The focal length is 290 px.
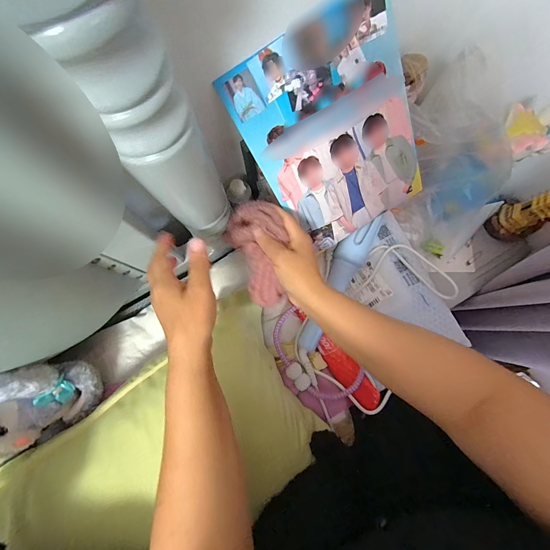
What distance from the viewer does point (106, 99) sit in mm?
162

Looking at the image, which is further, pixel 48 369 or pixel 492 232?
pixel 492 232

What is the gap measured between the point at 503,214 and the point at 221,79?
54.9 centimetres

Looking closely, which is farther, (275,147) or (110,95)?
(275,147)

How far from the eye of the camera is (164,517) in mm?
259

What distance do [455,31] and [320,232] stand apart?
1.478ft

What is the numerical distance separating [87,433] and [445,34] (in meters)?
0.866

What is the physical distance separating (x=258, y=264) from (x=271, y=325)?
0.494ft

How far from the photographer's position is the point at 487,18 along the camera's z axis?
0.460 meters

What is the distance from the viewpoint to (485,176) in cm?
43.5

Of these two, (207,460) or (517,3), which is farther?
(517,3)

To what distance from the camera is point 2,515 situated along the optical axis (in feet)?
1.197

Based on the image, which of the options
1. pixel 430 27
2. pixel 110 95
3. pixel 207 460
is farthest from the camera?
pixel 430 27

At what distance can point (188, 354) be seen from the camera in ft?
0.904

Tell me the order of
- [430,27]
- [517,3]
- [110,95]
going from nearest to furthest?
[110,95] → [517,3] → [430,27]

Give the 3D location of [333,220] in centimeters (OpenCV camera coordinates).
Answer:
(8.9, -8.5, 43.5)

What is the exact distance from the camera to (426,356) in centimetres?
30.6

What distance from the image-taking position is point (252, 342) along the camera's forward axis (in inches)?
16.85

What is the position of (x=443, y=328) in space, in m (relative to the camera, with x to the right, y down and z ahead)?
(0.287, 0.088, 0.501)

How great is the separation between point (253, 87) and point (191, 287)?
0.744ft

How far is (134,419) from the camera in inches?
15.25

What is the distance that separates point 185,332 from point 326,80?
1.037ft

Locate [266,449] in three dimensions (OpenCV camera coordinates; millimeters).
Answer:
(-11, 223, 385)
